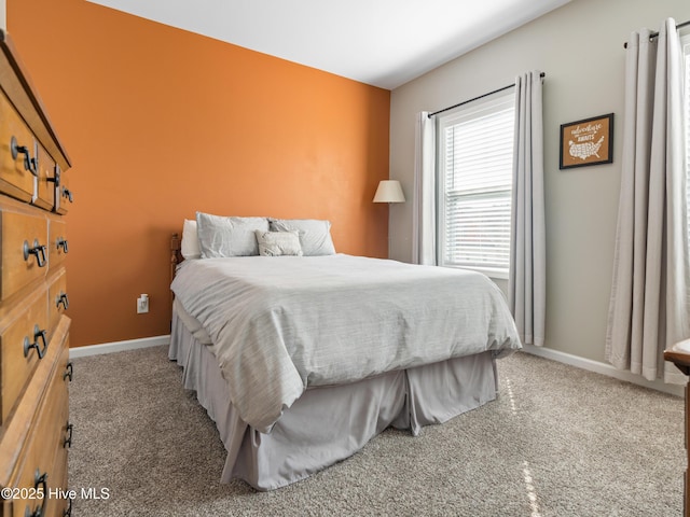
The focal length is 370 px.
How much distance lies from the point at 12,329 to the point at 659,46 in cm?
309

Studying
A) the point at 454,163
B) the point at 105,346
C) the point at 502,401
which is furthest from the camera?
the point at 454,163

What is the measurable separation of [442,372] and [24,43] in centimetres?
343

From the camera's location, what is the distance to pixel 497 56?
320 centimetres

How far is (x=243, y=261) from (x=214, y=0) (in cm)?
194

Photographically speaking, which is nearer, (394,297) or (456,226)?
(394,297)

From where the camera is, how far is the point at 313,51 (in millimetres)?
3490

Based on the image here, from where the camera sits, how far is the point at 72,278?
278 centimetres

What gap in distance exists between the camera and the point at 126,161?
294cm

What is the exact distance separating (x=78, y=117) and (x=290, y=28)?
1782mm

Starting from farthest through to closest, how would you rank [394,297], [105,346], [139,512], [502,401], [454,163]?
[454,163] > [105,346] > [502,401] > [394,297] > [139,512]

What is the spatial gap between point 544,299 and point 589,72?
163 cm

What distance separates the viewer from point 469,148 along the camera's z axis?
352 cm

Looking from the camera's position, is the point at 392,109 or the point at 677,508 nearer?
the point at 677,508

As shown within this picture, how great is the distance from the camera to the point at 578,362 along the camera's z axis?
105 inches

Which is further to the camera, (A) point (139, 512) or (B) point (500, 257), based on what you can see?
(B) point (500, 257)

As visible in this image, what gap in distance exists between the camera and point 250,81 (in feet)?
11.4

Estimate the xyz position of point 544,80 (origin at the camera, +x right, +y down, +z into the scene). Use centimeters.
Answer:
(153, -136, 286)

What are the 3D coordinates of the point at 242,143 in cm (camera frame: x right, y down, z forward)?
(-95, -106, 345)

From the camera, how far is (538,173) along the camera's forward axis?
2.79m

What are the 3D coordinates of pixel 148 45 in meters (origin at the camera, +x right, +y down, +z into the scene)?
(-1.57, -1.70, 2.99)

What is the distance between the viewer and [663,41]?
213 cm

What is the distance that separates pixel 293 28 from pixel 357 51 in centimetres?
66
